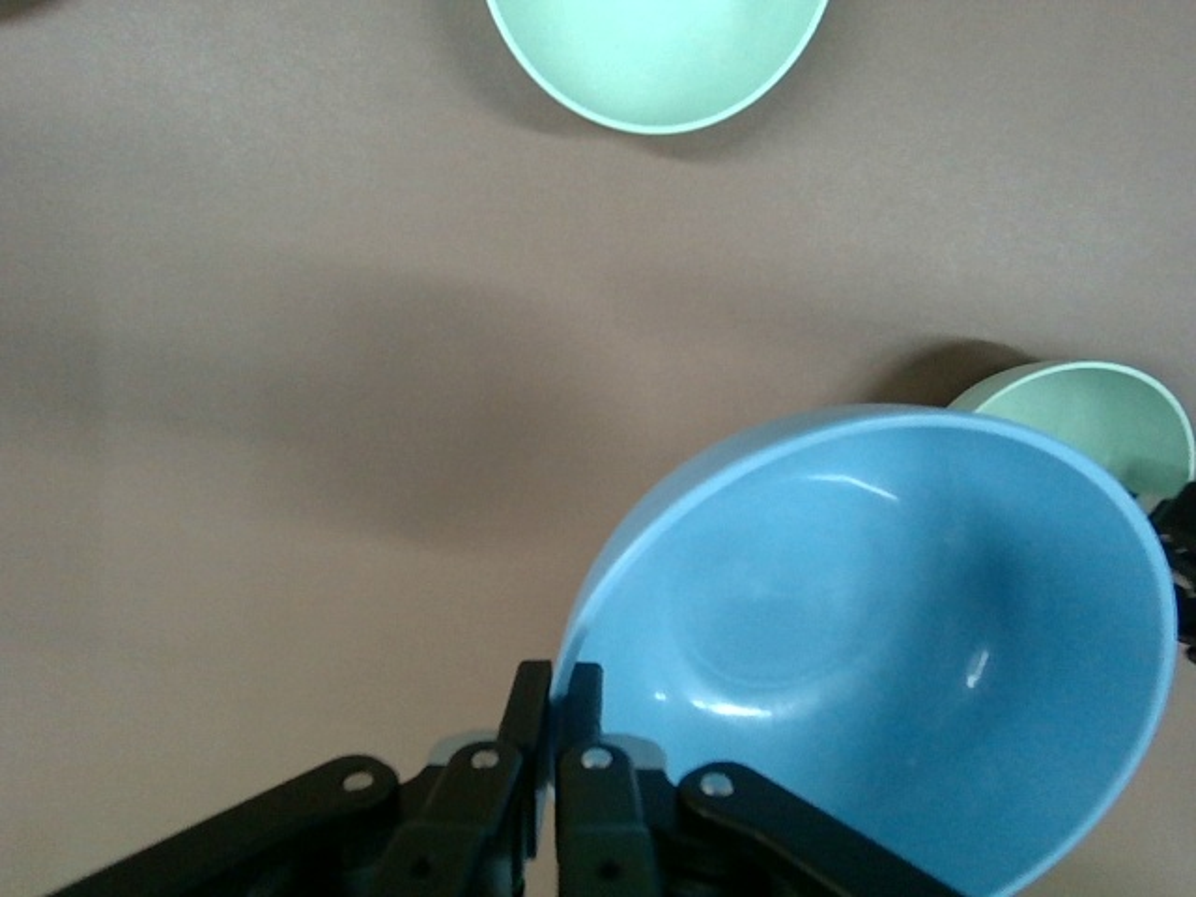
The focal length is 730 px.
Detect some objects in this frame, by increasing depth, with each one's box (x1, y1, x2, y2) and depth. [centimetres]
mint green bowl: [488, 0, 828, 135]; 31.0 cm
mint green bowl: [951, 361, 1196, 499]; 36.5 cm

